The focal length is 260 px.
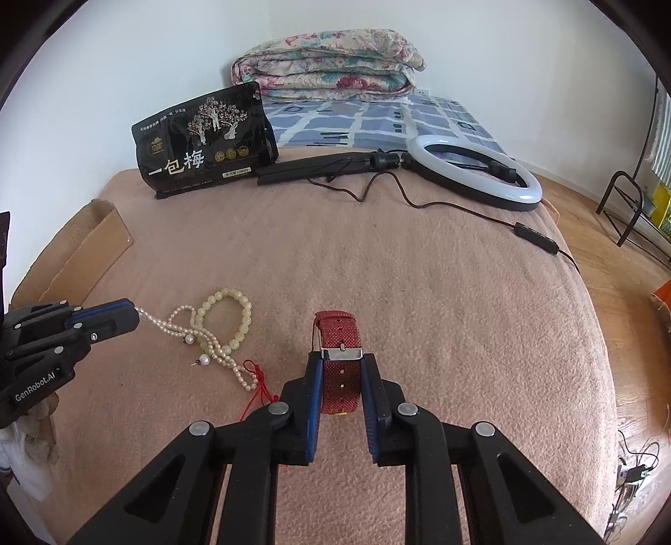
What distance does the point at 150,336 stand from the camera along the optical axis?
192 mm

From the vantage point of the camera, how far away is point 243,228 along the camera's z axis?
0.28m

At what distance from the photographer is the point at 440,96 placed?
1011 millimetres

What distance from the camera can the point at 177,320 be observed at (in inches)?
7.96

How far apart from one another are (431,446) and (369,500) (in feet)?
0.33

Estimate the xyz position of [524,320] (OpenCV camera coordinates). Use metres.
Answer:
(0.169, 0.026, 0.188)

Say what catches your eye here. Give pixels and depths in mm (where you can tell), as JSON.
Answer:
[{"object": "thin pearl strand", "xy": [210, 350]}, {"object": "folded quilt", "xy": [327, 63]}, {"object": "wristwatch", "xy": [340, 369], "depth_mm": 115}, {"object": "ring light", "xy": [474, 172]}]

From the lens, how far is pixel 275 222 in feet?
0.92

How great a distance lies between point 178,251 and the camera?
261mm

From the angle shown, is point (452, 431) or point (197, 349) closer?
point (452, 431)

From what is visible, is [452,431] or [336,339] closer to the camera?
[452,431]

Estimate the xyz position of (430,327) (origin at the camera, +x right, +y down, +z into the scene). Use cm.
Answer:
(7.3, 2.8, 19.1)

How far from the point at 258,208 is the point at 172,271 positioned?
0.13 m

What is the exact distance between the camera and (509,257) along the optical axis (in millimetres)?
239

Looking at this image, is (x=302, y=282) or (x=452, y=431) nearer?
(x=452, y=431)

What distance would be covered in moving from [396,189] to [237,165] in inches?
9.30

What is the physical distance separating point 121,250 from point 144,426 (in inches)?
10.17

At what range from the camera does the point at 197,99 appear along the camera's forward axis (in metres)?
0.25
